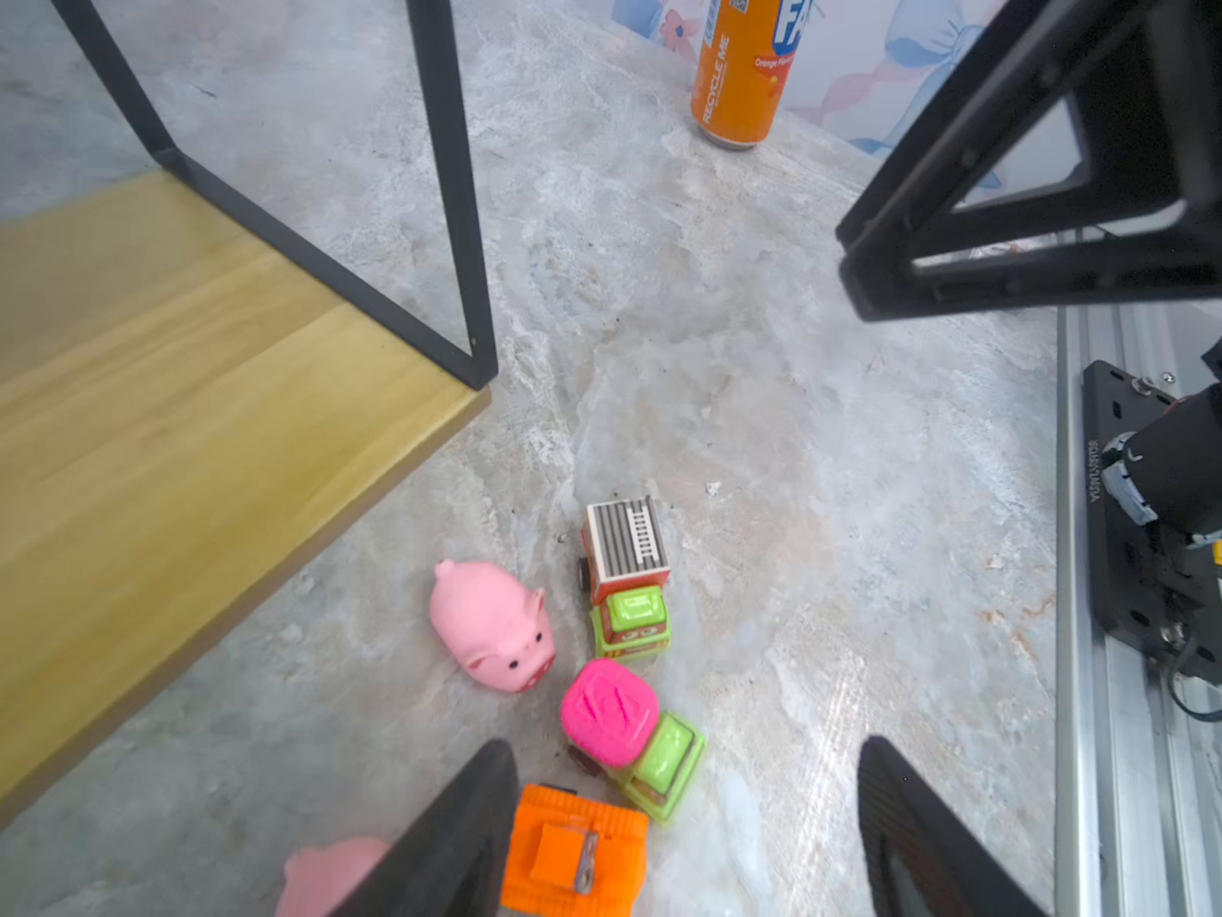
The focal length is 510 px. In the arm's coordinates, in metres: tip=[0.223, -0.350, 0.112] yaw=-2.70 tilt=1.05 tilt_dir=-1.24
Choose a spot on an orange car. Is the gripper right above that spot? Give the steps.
Orange car: at (579, 842)
Spot straight below the gripper: (632, 792)
Gap right in the picture: about -0.016 m
Gap up in the picture: about -0.011 m
Picture right, in the arm's axes = (cos(yaw), sin(yaw)) = (cos(-2.70), sin(-2.70)) = (-0.904, -0.427)
Picture up, in the arm's axes = (-sin(yaw), cos(yaw)) = (0.427, -0.904)
Move = gap right * picture right + gap up * picture up = -0.016 * (-0.904, -0.427) + (-0.011) * (0.427, -0.904) = (0.010, 0.017) m
New position = tip + move = (0.223, -0.350) + (0.010, 0.017) = (0.233, -0.333) m
Distance to move = sqrt(0.010^2 + 0.017^2) = 0.01972 m
Lined up (within 0.02 m)? 0.01972 < 0.02, so yes
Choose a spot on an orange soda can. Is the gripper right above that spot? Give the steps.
Orange soda can: at (752, 30)
Spot straight below the gripper: (632, 792)
Gap right in the picture: about 0.053 m
Gap up in the picture: about 0.401 m
Picture right, in the arm's axes = (cos(yaw), sin(yaw)) = (cos(-2.70), sin(-2.70)) = (-0.904, -0.427)
Picture up, in the arm's axes = (-sin(yaw), cos(yaw)) = (0.427, -0.904)
Move = gap right * picture right + gap up * picture up = 0.053 * (-0.904, -0.427) + 0.401 * (0.427, -0.904) = (0.123, -0.385) m
New position = tip + move = (0.223, -0.350) + (0.123, -0.385) = (0.346, -0.735) m
Distance to move = sqrt(0.123^2 + (-0.385)^2) = 0.404 m
Lined up (within 0.02 m)? 0.404 >= 0.02, so no
